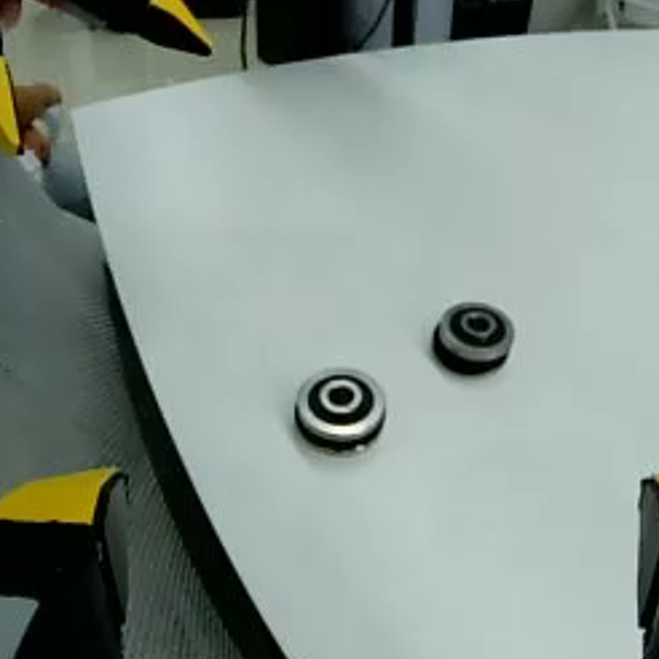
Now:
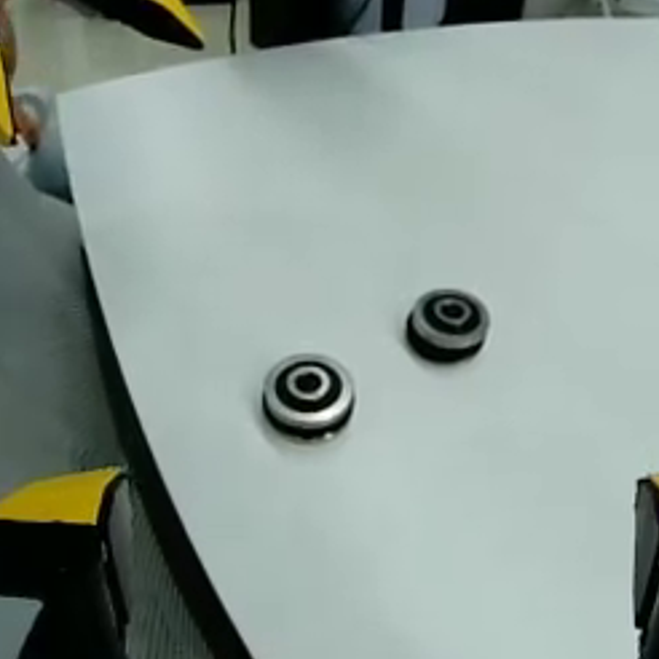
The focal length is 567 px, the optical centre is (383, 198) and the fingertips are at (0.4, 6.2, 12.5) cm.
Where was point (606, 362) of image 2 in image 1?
[624, 372]
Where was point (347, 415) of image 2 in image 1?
[378, 427]
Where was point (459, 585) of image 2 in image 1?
[488, 593]
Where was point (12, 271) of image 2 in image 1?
[27, 284]
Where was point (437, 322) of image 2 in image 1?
[464, 335]
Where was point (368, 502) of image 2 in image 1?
[395, 515]
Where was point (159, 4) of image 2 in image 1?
[165, 10]
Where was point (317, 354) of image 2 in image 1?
[348, 368]
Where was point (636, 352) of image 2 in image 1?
[651, 361]
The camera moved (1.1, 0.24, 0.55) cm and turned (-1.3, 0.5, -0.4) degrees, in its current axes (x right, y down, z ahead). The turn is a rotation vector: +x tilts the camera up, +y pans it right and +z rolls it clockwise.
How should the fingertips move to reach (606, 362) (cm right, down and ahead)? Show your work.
Match in image 1: (624, 372)
Lens distortion: too large to triangulate
Depth by eye ≈ 29.9 cm
Right of the camera ≈ 12.9 cm
Down from the camera ≈ 9.5 cm
Offset = (right, down, depth) − fingertips = (12.9, 9.5, 29.9) − (0.4, 6.2, 12.5) = (12.5, 3.3, 17.4) cm
Would the fingertips close on that exact spot? no
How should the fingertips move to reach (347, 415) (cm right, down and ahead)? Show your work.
Match in image 1: (378, 427)
Lens distortion: noticeable, but triangulation still works here
Corrected for the turn = (378, 427) rotated by (1.3, -0.5, 0.4) degrees = (372, 412)
Disparity in x = 372 − 347 = 25 px
Pixels from centre = 372 − 383 = -11 px
Depth = (focal length × move right − pixels from centre × move ahead) ÷ disparity = (567 × 1.1 − (-11) × 0.55) ÷ 25 = (623.7 − (-6.05)) ÷ 25 = 629.75 ÷ 25 = 25.2 cm
Right of the camera ≈ -1.7 cm
Down from the camera ≈ 10.2 cm
Offset = (right, down, depth) − fingertips = (-1.7, 10.2, 25.2) − (0.4, 6.2, 12.5) = (-2.1, 4.0, 12.7) cm
Would the fingertips close on that exact spot? no
